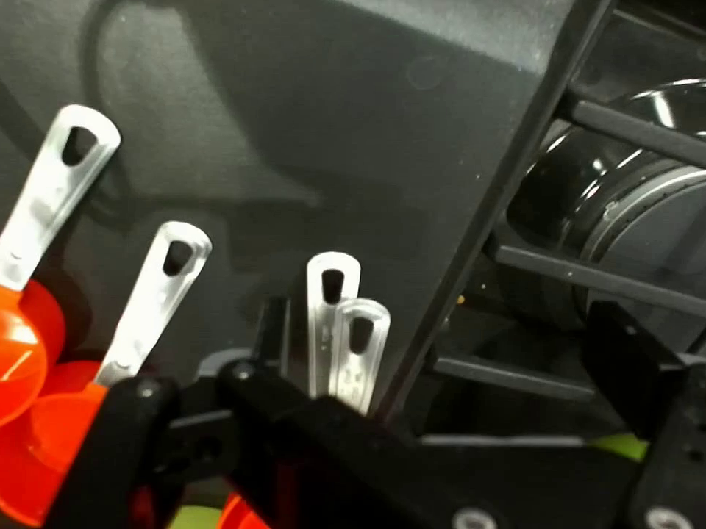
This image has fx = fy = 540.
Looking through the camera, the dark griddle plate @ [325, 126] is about 19.1cm away.
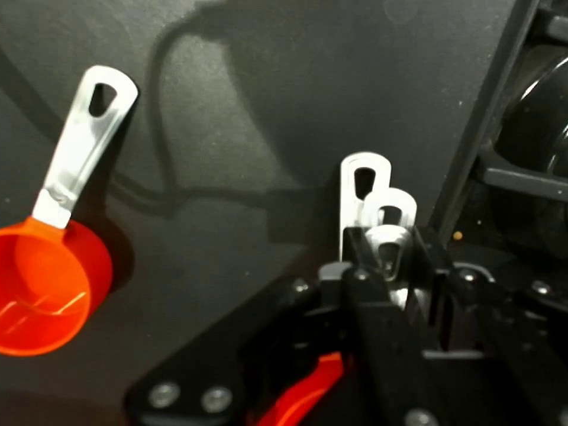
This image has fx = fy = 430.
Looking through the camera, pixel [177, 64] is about 17.5cm away.
